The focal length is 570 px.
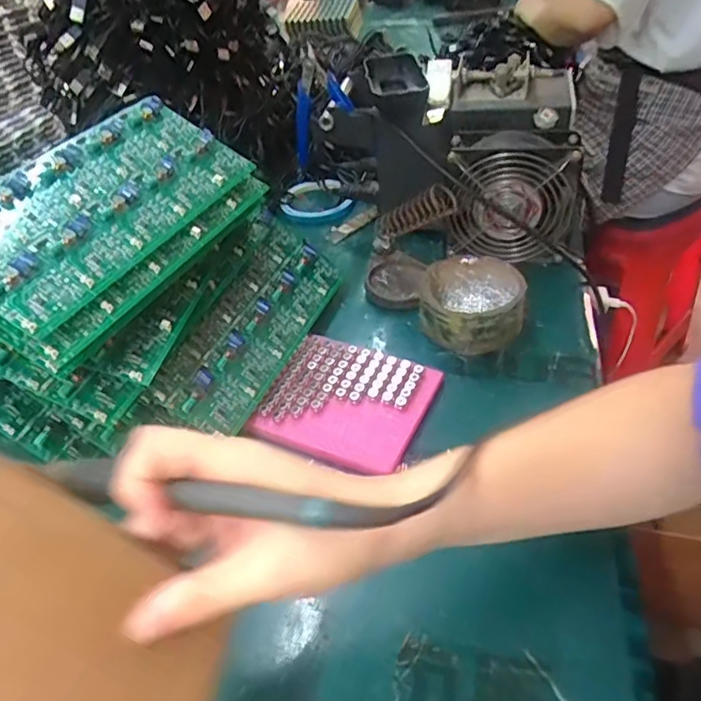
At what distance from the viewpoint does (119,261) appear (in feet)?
1.225

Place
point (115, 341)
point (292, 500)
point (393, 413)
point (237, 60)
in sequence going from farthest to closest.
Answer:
point (237, 60) > point (393, 413) > point (115, 341) > point (292, 500)

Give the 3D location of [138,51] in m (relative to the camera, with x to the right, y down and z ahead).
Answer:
(-0.216, -0.305, 0.583)

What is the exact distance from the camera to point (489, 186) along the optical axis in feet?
1.689

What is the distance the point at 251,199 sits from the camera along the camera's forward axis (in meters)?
0.453

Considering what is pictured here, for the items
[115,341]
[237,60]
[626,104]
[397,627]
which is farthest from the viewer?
[626,104]

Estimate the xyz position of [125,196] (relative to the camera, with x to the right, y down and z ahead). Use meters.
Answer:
(-0.157, -0.107, 0.397)

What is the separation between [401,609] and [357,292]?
299mm

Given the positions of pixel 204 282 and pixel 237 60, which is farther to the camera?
pixel 237 60

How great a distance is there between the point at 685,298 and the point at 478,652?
4.543ft

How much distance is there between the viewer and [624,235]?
1.022 metres

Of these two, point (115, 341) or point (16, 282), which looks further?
point (115, 341)

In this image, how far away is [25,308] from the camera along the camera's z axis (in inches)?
13.19

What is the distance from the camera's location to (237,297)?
0.481 meters

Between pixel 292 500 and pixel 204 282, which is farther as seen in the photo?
pixel 204 282

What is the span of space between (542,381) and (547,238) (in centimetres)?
16.7

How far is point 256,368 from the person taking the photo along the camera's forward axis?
45.7cm

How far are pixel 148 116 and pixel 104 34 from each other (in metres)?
0.206

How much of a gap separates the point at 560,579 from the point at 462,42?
2.569ft

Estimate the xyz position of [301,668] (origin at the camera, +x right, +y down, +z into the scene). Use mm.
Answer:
(-28, 178, 319)

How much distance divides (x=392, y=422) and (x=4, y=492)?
10.48 inches

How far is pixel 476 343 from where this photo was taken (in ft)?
1.568

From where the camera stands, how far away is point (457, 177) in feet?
1.673
